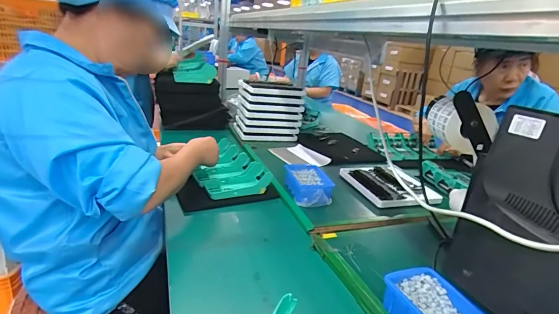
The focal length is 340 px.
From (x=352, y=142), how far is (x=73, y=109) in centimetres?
99.3

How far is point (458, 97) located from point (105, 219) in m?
0.705

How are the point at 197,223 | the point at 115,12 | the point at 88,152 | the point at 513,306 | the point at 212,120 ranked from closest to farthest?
the point at 513,306, the point at 88,152, the point at 115,12, the point at 197,223, the point at 212,120

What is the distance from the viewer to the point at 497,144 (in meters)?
0.495

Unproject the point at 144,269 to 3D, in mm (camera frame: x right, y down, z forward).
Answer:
(-304, 251, 768)

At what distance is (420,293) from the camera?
528mm

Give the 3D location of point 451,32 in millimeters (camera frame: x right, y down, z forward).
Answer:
(226, -164, 452)

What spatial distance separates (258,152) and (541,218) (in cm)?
93.1

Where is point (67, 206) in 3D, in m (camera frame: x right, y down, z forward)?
(-0.397, 0.093, 0.642)

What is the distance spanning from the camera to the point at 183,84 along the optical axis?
1.364 m

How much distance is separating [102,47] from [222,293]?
0.617 m

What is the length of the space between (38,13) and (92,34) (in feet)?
5.694

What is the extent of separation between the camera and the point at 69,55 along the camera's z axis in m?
0.663

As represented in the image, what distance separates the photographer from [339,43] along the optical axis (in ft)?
4.883

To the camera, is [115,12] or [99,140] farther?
[115,12]

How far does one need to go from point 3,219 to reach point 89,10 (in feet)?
1.416

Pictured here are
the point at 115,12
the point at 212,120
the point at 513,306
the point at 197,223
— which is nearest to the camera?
the point at 513,306

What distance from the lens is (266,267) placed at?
2.651ft

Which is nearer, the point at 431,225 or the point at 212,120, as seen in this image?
the point at 431,225

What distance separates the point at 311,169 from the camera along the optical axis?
963 millimetres

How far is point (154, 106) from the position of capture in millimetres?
1512

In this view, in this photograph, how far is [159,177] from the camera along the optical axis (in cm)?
63.2

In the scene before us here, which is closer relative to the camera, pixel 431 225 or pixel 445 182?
pixel 431 225
